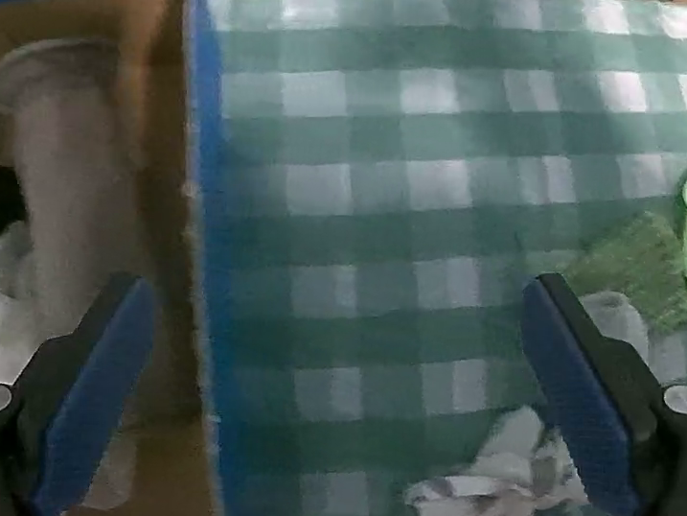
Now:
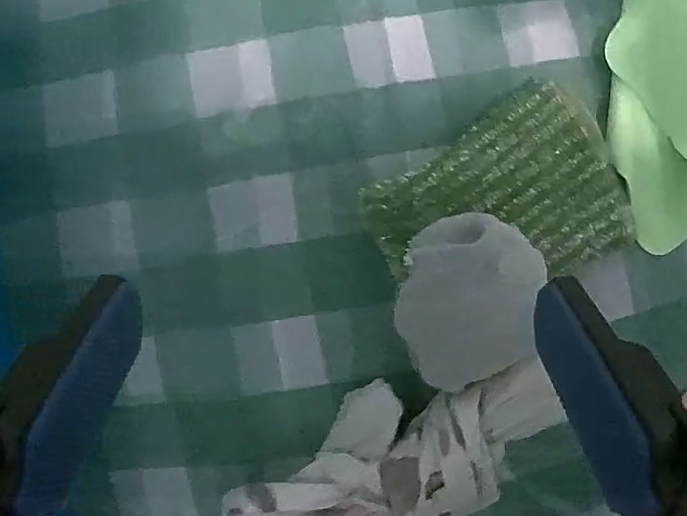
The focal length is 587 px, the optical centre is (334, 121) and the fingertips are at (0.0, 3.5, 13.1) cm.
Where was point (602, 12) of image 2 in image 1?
[683, 165]
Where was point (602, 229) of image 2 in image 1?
[673, 314]
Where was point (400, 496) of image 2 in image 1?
[538, 487]
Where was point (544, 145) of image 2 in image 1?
[644, 254]
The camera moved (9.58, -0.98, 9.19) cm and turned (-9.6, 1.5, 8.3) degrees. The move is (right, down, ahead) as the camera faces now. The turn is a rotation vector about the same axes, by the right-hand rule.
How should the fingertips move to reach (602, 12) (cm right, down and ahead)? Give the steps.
Same point in image 1: (683, 165)
Lens distortion: too large to triangulate
Depth ≈ 25.6 cm
Right of the camera ≈ 12.8 cm
Down from the camera ≈ -5.2 cm
From the fingertips = (right, down, depth) − fingertips = (12.8, -5.2, 25.6) − (0.0, 3.5, 13.1) = (12.8, -8.7, 12.5) cm
Is that point where the fingertips would close? no
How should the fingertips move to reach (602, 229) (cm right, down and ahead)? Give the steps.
Same point in image 1: (673, 314)
Lens distortion: too large to triangulate
Depth ≈ 22.4 cm
Right of the camera ≈ 11.2 cm
Down from the camera ≈ 4.5 cm
From the fingertips = (right, down, depth) − fingertips = (11.2, 4.5, 22.4) − (0.0, 3.5, 13.1) = (11.2, 1.0, 9.3) cm
Is that point where the fingertips would close? no
